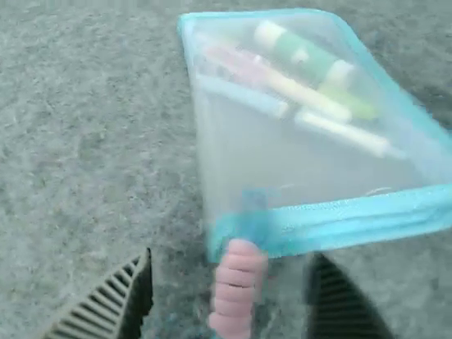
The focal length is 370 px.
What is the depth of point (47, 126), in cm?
23.9
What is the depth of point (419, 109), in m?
0.216
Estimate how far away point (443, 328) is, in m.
0.168
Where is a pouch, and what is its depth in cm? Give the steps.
Location: (288, 168)
Edge pixels: (197, 140), (425, 110)
Apparent size = sqrt((425 - 197)^2 + (140 - 110)^2) = 230 px
Real size: about 13.3 cm
Distance from the camera = focal length * real size / apparent size = 370 * 13.3 / 230 = 21.4 cm
